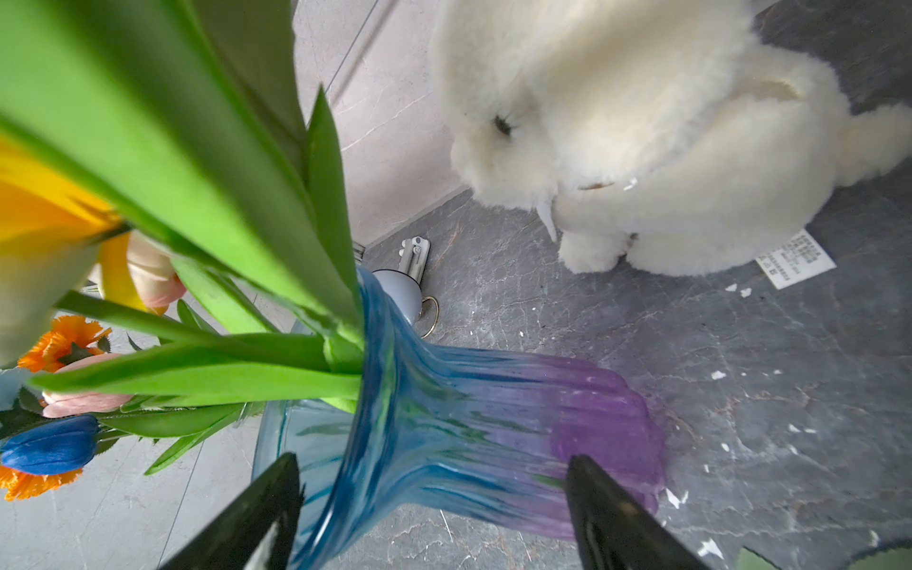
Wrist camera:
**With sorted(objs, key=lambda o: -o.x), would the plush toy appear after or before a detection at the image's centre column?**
before

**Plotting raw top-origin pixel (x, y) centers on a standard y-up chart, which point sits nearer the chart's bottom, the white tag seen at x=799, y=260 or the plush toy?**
the plush toy

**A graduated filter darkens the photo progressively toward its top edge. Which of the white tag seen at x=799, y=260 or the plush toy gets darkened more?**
the plush toy

